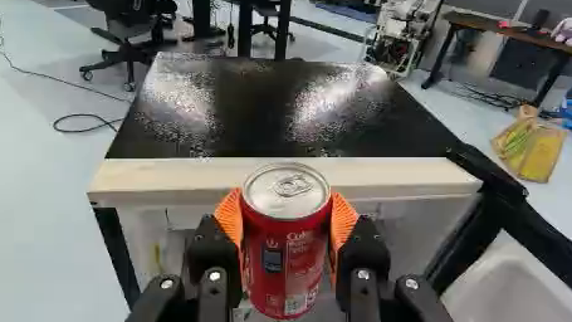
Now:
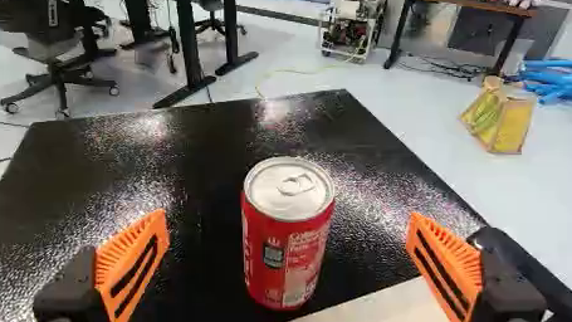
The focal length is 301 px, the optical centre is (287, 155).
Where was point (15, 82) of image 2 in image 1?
[92, 55]
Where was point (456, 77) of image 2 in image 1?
[494, 106]
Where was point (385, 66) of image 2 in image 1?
[423, 86]
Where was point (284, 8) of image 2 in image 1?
[333, 23]
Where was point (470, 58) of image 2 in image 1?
[511, 90]
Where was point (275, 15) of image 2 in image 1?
[324, 28]
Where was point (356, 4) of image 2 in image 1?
[402, 24]
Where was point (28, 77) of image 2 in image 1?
[103, 52]
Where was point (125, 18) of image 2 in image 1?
[189, 14]
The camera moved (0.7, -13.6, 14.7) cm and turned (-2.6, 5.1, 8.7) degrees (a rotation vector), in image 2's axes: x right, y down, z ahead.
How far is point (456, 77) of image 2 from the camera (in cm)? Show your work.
In image 1: (494, 106)
Lens distortion: small
Corrected for the turn = (494, 106) rotated by (2.6, -5.1, -8.7) degrees = (449, 67)
Disparity in y = 67 - 77 = -10 px
Pixels from centre = 67 - 155 = -88 px
Depth = (focal length · move down - pixels from centre · move ahead) / disparity = (301 · (-13.6) - (-88) · 14.7) / (-10) = (-4093.6 - (-1293.6)) / (-10) = -2800 / (-10) = 280.0 cm
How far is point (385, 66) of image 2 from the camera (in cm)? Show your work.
In image 1: (423, 86)
Lens distortion: small
Corrected for the turn = (423, 86) rotated by (2.6, -5.1, -8.7) degrees = (381, 57)
Disparity in y = 57 - 66 = -9 px, too small to triangulate
Depth ≈ 284.7 cm
